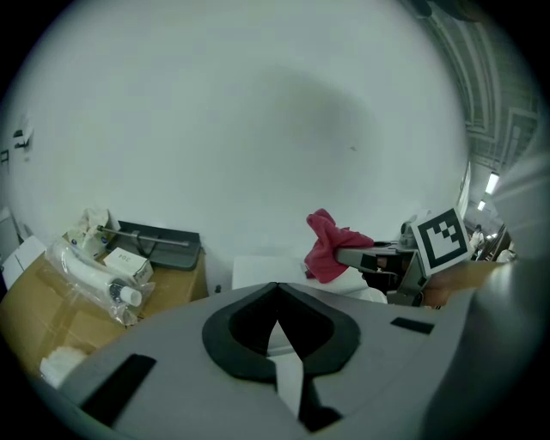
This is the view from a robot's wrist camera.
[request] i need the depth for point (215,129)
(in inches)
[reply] 9.6 in
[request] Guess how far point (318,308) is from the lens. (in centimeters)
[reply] 6.6 cm
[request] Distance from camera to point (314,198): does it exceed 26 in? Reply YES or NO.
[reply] NO
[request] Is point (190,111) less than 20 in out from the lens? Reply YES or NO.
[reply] YES
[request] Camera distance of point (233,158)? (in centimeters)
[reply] 28.4 cm
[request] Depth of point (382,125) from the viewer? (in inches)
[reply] 12.4 in
